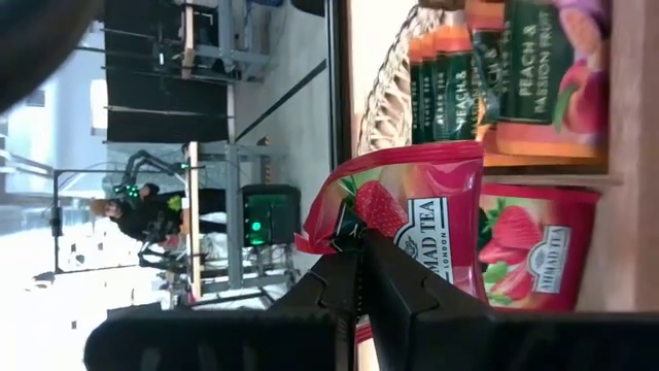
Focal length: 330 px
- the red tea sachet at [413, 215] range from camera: 0.3 feet
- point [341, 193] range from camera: 0.3 feet
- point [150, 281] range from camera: 10.4 feet
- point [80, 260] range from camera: 9.9 feet
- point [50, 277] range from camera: 9.7 feet
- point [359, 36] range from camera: 1.2 feet
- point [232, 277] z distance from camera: 8.6 feet
